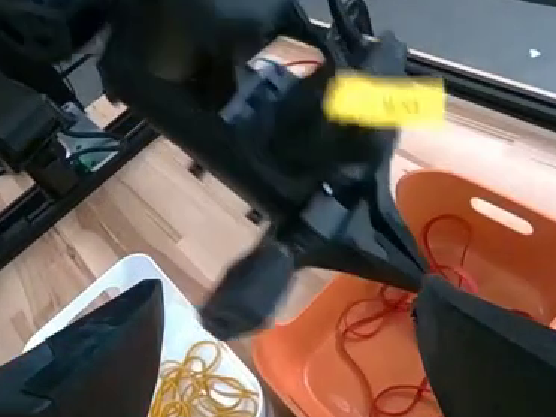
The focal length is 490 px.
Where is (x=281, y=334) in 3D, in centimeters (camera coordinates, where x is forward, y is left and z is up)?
(36.3, -0.2, -9.4)

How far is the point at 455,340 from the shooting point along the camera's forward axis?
0.090 meters

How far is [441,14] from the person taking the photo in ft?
6.720

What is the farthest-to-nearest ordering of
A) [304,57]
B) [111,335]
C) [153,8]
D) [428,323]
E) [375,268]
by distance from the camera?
[304,57], [375,268], [153,8], [428,323], [111,335]

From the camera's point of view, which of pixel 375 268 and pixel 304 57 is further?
pixel 304 57

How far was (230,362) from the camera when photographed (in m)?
0.414

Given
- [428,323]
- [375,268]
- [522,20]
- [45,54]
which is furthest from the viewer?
[522,20]

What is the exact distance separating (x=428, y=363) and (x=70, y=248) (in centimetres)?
54.7

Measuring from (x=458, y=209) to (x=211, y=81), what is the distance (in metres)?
0.249

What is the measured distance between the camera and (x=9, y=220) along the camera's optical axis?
612 mm

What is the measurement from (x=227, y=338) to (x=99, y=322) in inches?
5.81

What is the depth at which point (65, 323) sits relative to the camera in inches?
16.00

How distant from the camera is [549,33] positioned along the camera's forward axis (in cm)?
178.3

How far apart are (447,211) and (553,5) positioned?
1.875 m

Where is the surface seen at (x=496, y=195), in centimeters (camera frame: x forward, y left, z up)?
(35.3, -15.4, 0.9)

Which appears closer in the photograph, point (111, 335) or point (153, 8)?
point (111, 335)

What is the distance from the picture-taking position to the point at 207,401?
1.307 feet

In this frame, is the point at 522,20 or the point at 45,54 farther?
the point at 522,20

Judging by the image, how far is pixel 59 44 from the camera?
8.60 inches

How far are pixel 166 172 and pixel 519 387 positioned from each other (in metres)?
0.561

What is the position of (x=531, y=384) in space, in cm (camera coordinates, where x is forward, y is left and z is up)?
(7.0, -3.6, -2.5)

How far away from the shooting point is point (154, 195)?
582 millimetres

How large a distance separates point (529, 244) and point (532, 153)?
13.9cm
